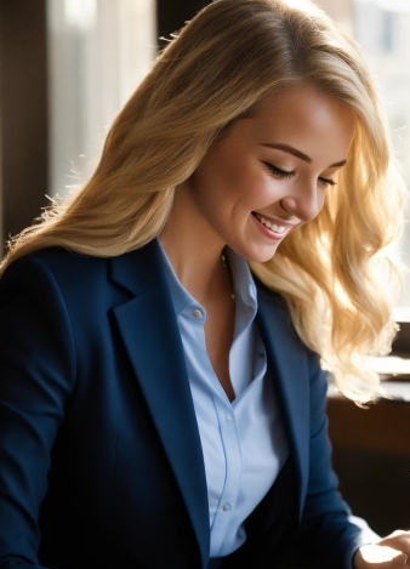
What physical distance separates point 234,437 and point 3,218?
217 centimetres

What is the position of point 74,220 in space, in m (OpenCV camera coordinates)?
(-0.20, -0.10, 1.84)

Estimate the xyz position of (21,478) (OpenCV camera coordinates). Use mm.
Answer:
(-236, 249, 1545)

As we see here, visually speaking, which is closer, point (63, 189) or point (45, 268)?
point (45, 268)

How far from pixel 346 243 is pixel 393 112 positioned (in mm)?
877

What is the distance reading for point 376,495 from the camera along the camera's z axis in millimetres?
2697

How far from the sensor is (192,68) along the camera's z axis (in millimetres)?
1811

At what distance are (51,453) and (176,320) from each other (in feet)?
0.88

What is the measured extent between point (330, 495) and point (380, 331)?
310 millimetres

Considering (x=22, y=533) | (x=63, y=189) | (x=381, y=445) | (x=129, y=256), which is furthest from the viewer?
(x=63, y=189)

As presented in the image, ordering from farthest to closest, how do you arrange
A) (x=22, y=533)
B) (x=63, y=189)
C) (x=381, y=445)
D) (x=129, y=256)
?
(x=63, y=189) > (x=381, y=445) > (x=129, y=256) > (x=22, y=533)

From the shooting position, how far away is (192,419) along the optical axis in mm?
1713

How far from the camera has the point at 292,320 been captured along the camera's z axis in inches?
80.8

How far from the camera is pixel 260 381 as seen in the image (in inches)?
76.6

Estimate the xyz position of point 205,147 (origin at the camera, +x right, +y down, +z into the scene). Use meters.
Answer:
(0.00, -0.20, 1.80)

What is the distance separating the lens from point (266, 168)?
180 cm

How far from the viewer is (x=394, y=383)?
8.41 ft

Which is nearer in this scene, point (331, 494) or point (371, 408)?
point (331, 494)

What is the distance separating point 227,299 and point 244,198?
266 mm

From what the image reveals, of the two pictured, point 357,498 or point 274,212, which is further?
point 357,498

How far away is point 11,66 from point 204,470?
241 cm

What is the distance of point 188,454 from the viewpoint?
5.56ft

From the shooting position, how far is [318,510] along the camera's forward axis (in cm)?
198
